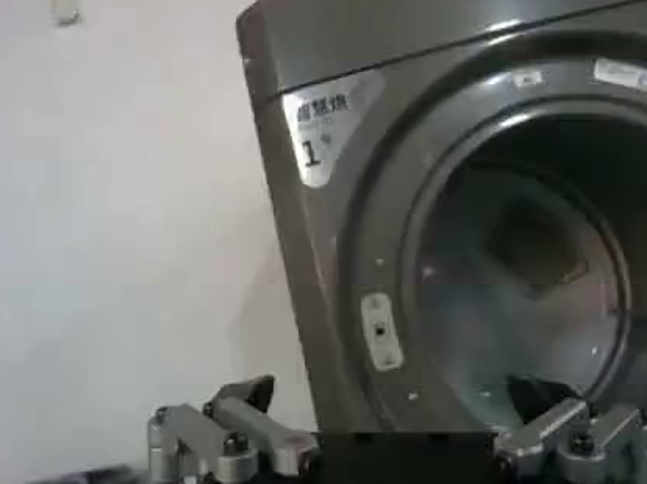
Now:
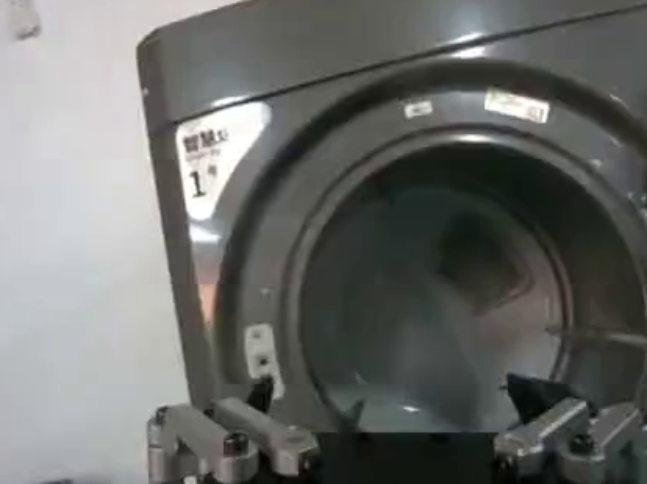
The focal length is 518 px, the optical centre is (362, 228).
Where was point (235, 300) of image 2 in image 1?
moved
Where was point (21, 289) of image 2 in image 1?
[63, 278]
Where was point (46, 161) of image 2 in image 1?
[87, 149]
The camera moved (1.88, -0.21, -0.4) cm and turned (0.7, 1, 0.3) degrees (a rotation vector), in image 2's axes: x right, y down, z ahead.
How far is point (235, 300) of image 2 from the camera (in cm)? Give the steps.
Match in image 1: it moved, so can't triangulate
Depth by eye ≈ 21.0 cm
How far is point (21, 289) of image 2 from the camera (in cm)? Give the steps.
Match in image 1: (63, 278)
Lens distortion: small
Without the rotation = (63, 278) rotated by (-0.7, -1, -0.3) degrees = (51, 287)
Shift in x = 51 - 21 = 30 px
Pixels from centre = 51 - 362 = -311 px
Depth = (focal length * move right - pixels from centre * move ahead) / shift = (518 * 1.88 - (-311) * (-0.4)) / 30 = (973.84 - 124.4) / 30 = 849.44 / 30 = 28.3 cm
